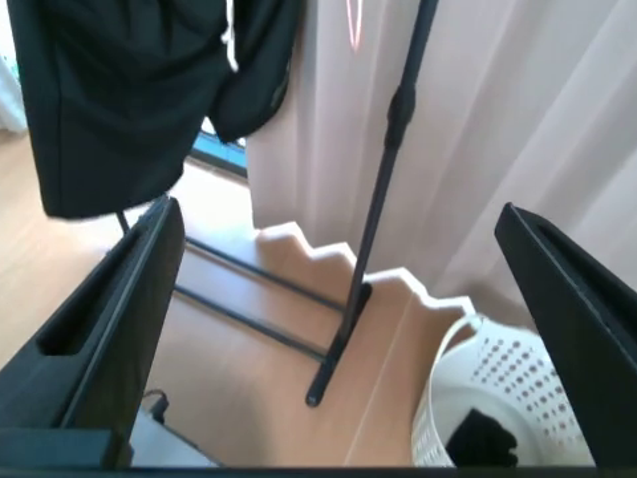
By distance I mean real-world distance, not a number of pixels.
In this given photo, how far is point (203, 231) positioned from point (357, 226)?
53.0cm

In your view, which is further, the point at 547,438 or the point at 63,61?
the point at 547,438

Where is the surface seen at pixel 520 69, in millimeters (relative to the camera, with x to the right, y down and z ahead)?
(348, -291, 735)

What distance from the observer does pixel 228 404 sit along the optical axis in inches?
44.56

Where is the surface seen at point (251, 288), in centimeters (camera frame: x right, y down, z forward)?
(-20.9, 15.5, 133.4)

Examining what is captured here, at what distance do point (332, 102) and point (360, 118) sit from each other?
0.088 meters

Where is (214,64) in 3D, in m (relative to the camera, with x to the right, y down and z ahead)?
(-0.162, -0.271, 0.658)

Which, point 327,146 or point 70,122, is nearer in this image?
point 70,122

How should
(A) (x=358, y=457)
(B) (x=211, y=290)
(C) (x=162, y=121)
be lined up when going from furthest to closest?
(B) (x=211, y=290) > (A) (x=358, y=457) > (C) (x=162, y=121)

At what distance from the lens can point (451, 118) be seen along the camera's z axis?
2.872ft

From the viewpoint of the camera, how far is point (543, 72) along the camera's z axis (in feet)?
2.319

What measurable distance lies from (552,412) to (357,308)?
0.558m

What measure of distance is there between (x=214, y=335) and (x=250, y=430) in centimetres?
28.8

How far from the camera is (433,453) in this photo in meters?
0.867

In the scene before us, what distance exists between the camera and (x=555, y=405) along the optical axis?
101.7 cm

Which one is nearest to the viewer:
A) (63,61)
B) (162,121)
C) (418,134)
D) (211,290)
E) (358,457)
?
(63,61)

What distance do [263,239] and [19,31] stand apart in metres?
1.006

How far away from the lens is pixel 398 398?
1.172 meters

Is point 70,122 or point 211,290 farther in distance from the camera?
point 211,290

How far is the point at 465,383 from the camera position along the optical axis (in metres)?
1.150

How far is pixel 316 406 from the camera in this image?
114.4 cm

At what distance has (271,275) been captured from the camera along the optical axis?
4.446 feet

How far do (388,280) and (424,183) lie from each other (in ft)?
1.440
